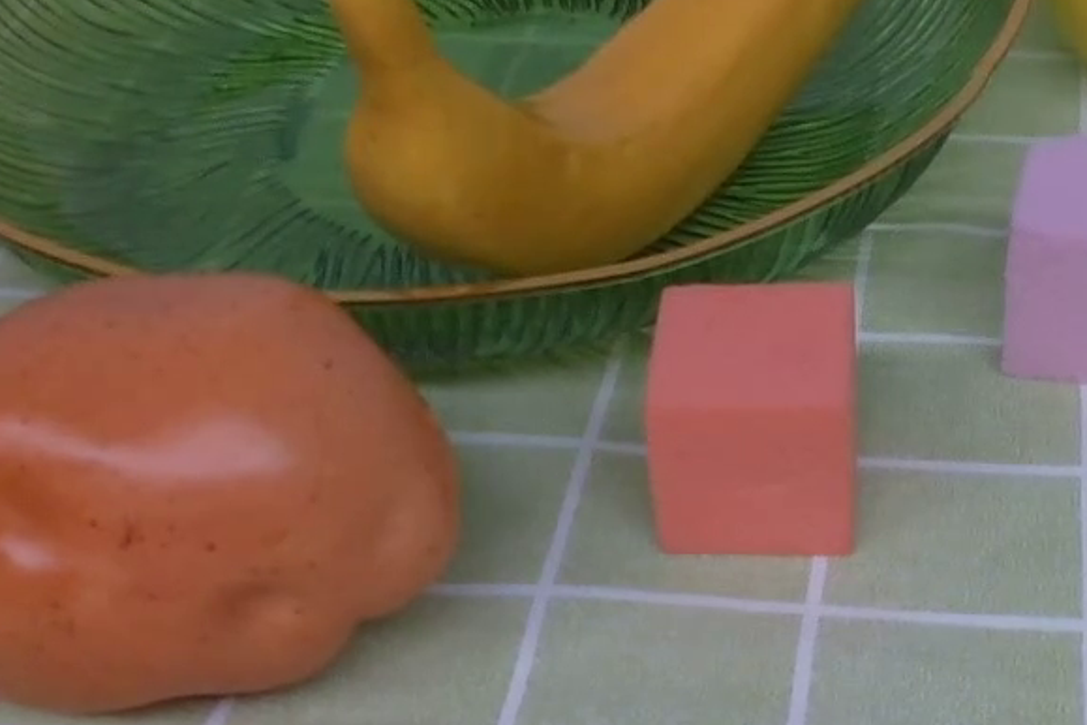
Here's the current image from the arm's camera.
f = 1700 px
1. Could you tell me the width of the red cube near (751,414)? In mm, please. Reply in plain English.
Measured across, the red cube near (751,414) comes to 35 mm.
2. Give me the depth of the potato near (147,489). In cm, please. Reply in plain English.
The depth of the potato near (147,489) is 25.4 cm.
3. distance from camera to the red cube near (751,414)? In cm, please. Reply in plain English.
Looking through the camera, the red cube near (751,414) is about 27.9 cm away.
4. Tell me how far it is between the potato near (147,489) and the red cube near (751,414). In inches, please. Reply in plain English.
Straight-line distance, the potato near (147,489) to the red cube near (751,414): 3.7 in.
